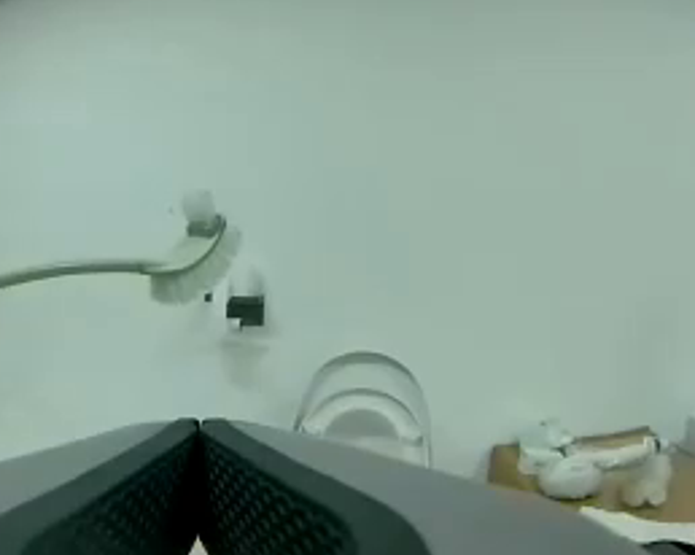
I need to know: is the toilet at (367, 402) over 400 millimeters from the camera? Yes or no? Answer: Yes.
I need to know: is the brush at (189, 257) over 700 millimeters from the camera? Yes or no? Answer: No.
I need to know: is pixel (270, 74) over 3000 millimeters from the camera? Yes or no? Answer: No.
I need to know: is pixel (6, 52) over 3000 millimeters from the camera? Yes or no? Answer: No.
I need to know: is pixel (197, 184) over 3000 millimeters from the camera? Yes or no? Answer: No.
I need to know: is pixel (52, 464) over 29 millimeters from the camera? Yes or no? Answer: Yes.
